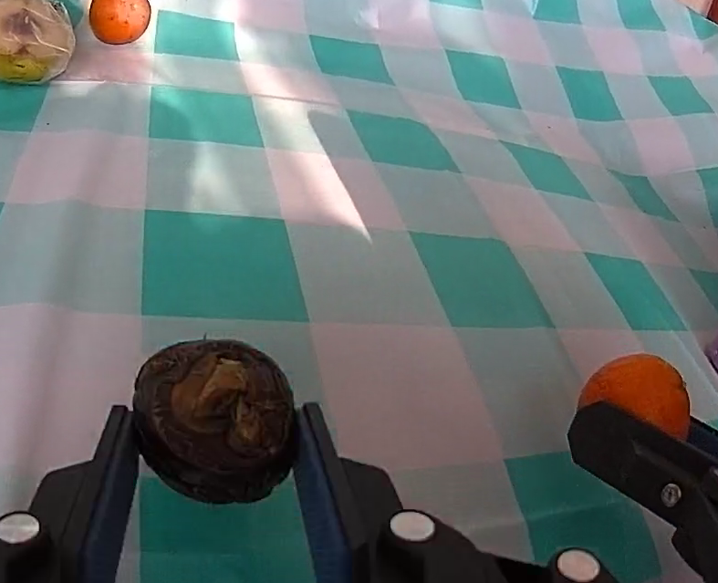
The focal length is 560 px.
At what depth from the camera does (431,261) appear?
0.781ft

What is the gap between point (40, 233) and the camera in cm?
17.6

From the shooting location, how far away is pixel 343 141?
0.291 metres

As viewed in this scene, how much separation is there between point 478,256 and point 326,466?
0.174 m

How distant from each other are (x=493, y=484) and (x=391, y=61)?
1.079 ft

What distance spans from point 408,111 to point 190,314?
23.1 cm

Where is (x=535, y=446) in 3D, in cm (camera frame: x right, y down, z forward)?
(6.3, 5.2, 18.3)

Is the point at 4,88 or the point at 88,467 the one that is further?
the point at 4,88

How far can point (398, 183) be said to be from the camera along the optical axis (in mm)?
277

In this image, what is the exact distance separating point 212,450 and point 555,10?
0.524m

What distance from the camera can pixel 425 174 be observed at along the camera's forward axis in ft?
0.960

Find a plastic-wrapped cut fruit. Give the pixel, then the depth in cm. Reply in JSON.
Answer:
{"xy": [23, 36], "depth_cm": 22.8}

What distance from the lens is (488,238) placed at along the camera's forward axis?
0.267 metres

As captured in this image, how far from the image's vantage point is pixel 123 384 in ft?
0.483

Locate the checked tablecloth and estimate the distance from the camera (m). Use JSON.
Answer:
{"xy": [39, 251], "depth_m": 0.170}

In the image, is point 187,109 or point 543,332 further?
point 187,109

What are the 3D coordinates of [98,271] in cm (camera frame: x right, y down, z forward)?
(-8.6, -0.7, 17.3)

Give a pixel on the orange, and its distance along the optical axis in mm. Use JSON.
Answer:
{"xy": [637, 392], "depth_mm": 138}

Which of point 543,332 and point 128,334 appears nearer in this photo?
point 128,334

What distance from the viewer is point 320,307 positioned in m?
0.196
